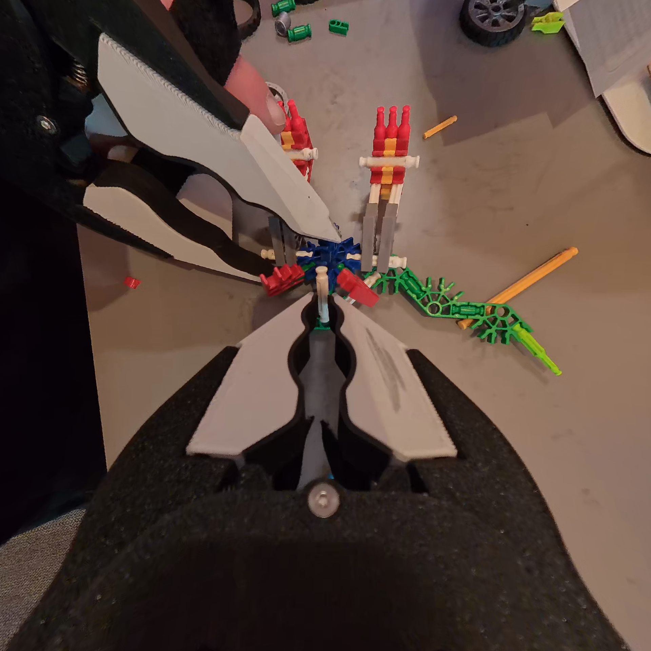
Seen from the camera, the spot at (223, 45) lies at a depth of 97 mm.
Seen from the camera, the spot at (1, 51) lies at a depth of 77 mm.
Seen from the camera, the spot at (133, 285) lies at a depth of 179 mm.
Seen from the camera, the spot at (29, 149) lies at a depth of 100 mm.
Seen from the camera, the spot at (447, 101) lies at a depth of 192 mm.
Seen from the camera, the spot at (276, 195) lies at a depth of 111 mm.
